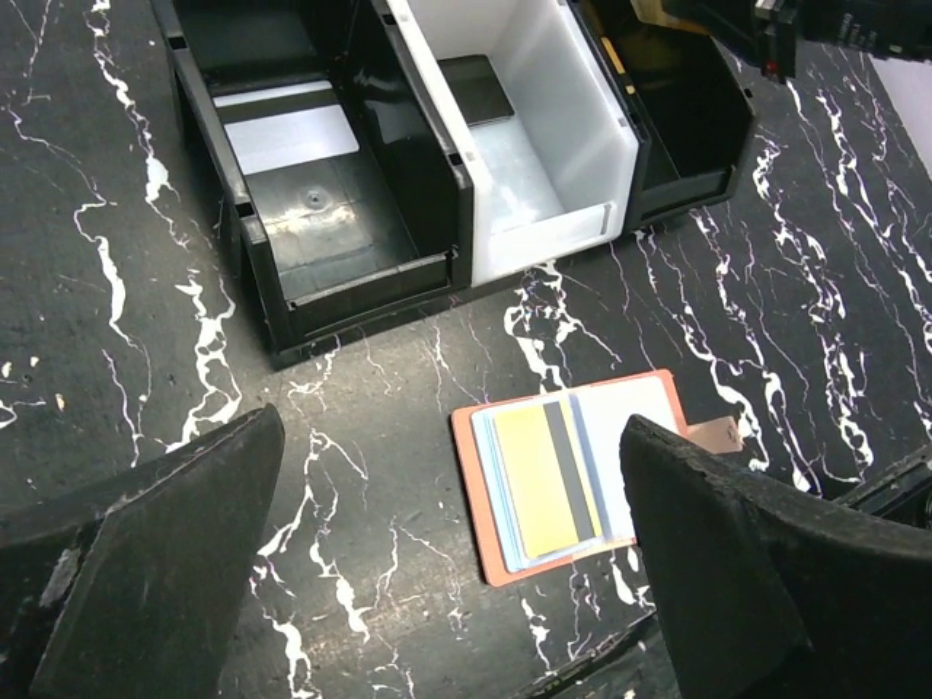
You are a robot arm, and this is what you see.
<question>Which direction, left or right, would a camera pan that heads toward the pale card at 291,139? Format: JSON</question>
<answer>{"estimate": "left"}</answer>
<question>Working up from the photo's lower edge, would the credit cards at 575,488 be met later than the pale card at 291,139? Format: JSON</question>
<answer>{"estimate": "no"}</answer>
